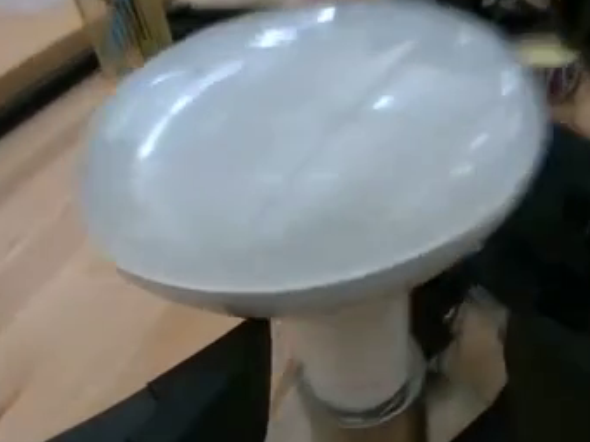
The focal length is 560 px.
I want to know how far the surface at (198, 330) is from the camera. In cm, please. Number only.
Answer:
30.8
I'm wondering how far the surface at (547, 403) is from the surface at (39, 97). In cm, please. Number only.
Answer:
58.3
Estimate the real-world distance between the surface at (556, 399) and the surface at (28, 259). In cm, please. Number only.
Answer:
37.1
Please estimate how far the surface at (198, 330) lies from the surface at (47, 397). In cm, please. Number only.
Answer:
8.0
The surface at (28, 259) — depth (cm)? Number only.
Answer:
38.4
